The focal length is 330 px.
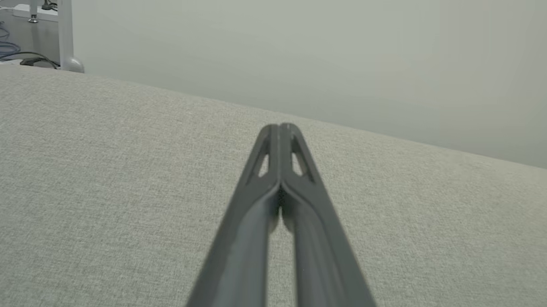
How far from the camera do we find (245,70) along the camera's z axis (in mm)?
663

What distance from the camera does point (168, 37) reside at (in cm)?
63.1

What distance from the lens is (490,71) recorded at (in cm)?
63.7

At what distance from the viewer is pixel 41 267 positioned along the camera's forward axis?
211mm

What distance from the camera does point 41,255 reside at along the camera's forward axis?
217 millimetres

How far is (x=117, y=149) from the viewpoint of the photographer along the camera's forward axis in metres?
0.31

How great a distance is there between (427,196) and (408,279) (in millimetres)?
129

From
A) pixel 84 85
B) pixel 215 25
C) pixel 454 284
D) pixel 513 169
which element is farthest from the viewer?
pixel 215 25

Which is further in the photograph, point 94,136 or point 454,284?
point 94,136

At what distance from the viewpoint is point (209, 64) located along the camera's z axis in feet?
2.17

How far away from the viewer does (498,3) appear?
55.8cm

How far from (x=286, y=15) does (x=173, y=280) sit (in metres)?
0.51

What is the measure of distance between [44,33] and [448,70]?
59.69 inches

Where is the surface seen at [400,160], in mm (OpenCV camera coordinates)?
(165, 8, 432)

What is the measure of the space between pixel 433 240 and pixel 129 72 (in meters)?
0.64

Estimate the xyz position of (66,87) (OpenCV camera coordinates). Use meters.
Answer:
(-0.253, -0.081, 0.387)

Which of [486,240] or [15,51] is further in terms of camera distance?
[15,51]

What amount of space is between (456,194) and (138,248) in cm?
34.6

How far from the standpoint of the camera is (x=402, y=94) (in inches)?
26.57

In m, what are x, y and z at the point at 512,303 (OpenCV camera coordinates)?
(0.197, 0.124, 0.282)

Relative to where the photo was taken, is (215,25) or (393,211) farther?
(215,25)

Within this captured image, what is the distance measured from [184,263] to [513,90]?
0.73 metres

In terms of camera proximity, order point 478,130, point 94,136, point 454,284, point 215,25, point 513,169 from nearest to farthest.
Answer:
1. point 454,284
2. point 94,136
3. point 513,169
4. point 215,25
5. point 478,130
